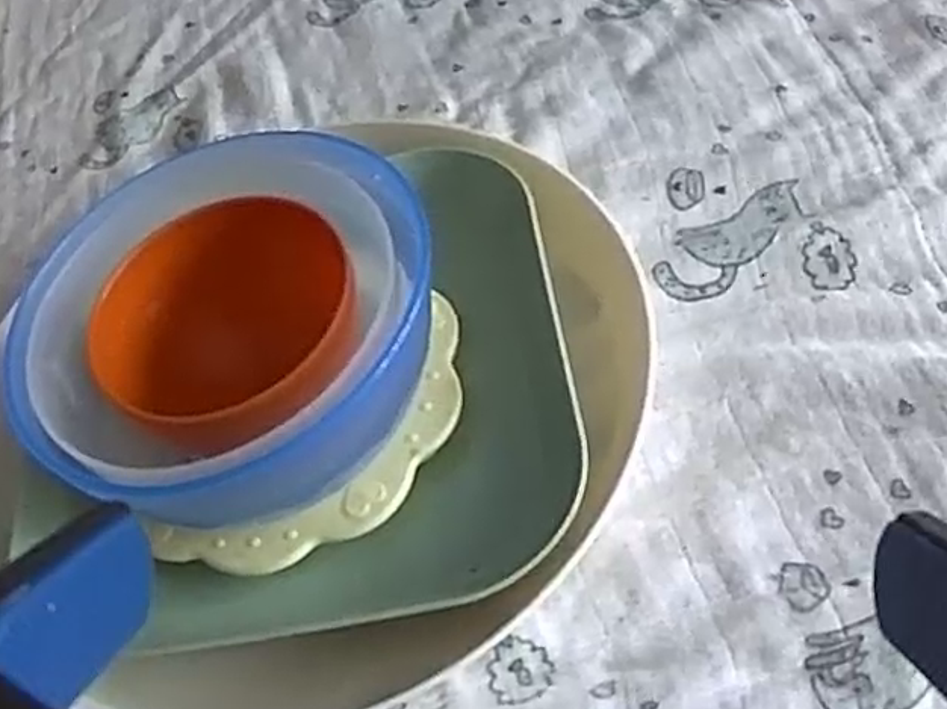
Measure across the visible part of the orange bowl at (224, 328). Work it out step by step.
True size ≈ 6.6 cm
Opposite edges: (124, 418), (332, 223)
Size in the image = √((332 - 124)² + (418 - 223)²) = 285 px
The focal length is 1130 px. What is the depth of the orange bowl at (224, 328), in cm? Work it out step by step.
Distance from the camera = focal length × true size / size in the image = 1130 × 6.6 / 285 = 26.2 cm
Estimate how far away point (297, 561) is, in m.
0.242
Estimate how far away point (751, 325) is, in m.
0.274
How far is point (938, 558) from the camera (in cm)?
10.9
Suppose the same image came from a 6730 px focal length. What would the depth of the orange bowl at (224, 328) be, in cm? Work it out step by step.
Distance from the camera = focal length × true size / size in the image = 6730 × 6.6 / 285 = 155.9 cm
